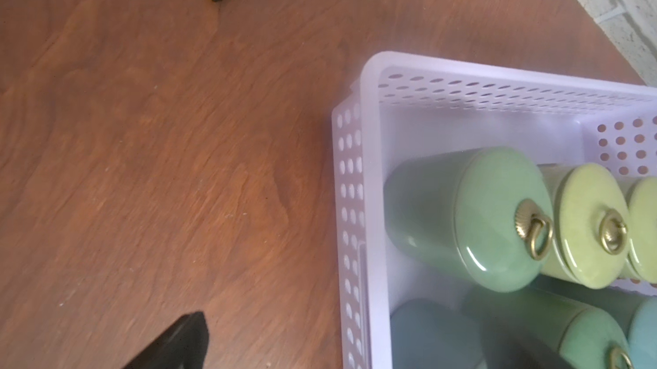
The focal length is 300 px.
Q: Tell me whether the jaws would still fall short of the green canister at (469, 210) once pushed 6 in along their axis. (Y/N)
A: N
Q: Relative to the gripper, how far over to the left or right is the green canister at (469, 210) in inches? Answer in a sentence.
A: Measured sideways from the fingers, the position of the green canister at (469, 210) is 2.7 in to the right.
